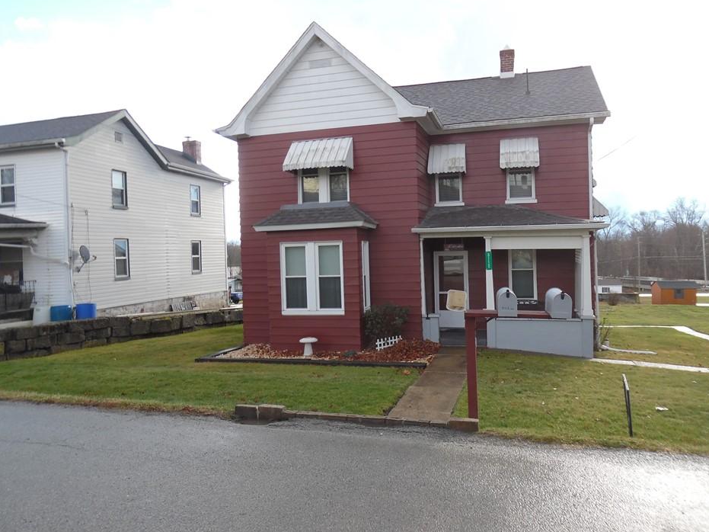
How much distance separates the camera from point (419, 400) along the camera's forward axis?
7.80 m

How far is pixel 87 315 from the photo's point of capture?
18.1 metres

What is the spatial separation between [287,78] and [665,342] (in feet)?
42.3

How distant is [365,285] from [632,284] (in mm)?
63025

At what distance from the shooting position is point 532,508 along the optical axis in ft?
14.0

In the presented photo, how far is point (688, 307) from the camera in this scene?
26.8 m

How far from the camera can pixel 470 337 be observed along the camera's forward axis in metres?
6.88

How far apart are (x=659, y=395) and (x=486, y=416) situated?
3215 mm

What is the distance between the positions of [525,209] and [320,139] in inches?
229

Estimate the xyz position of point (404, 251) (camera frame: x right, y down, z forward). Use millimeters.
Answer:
(1301, -370, 12736)

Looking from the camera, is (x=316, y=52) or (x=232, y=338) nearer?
(x=316, y=52)

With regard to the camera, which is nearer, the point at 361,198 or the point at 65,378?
the point at 65,378

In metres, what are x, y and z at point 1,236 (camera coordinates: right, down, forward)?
(-12.16, -1.02, 17.26)

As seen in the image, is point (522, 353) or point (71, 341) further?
point (71, 341)

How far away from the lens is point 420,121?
42.0 feet

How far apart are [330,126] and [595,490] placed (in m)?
10.8

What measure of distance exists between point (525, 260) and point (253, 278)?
24.7 ft

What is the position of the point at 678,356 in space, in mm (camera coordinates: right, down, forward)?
(7719, 2142, 11644)

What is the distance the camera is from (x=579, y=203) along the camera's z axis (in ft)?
42.2

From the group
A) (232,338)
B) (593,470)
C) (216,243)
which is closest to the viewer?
(593,470)

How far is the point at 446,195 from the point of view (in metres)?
14.1

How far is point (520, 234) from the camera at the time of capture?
39.9ft

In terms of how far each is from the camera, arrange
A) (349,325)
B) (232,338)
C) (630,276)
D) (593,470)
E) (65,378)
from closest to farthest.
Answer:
(593,470)
(65,378)
(349,325)
(232,338)
(630,276)
